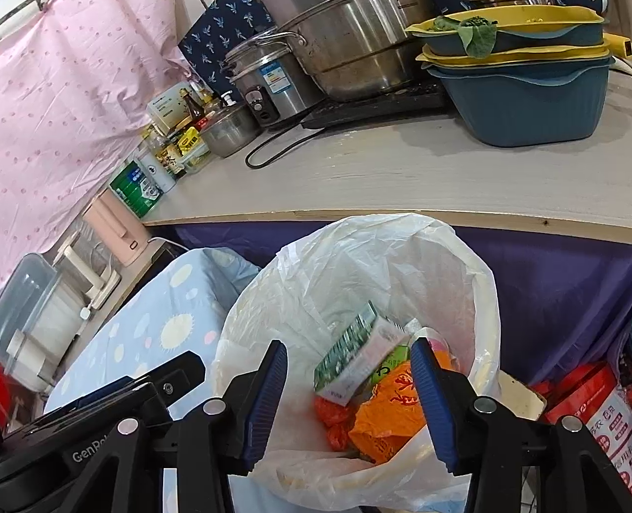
The photo places the carton at <351, 360> at a depth of 31.6 centimetres.
The distance from the camera to the surface at <115, 235> is 81.8 centimetres.
Looking through the camera, the surface at <230, 298> is about 47.6 centimetres away.
